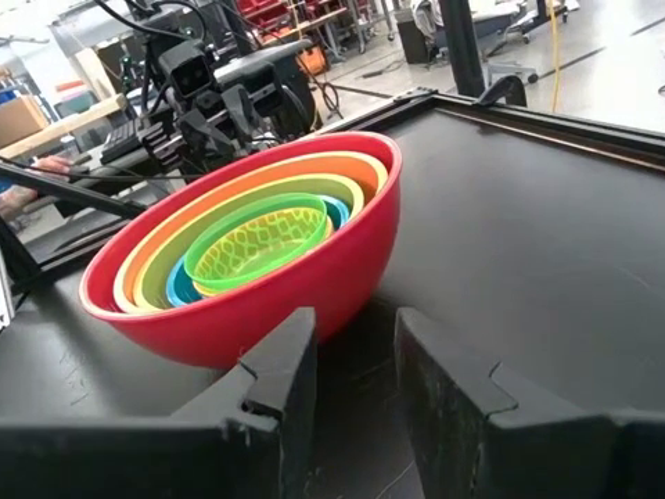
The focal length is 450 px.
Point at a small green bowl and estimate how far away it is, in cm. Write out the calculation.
Pixel: (270, 230)
Endpoints: (192, 270), (324, 206)
Span in pixels = √((324 − 192)² + (270 − 206)²) = 147 px
True span ≈ 12.0 cm
Distance from the camera = focal length × true span ÷ span in pixels = 450 × 12.0 ÷ 147 = 36.7 cm
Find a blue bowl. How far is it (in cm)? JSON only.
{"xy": [179, 293], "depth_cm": 34.6}
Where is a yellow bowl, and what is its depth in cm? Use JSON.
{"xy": [335, 186], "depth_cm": 37.4}
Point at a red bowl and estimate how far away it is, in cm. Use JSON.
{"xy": [202, 333], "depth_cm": 25.2}
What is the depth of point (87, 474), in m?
0.04
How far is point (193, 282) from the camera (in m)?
0.34
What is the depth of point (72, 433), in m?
0.04
